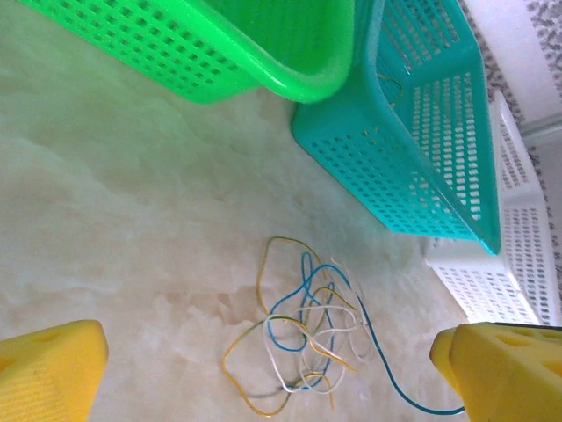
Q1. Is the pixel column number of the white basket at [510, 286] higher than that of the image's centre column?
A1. yes

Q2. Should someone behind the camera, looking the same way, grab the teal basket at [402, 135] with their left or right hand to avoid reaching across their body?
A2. right

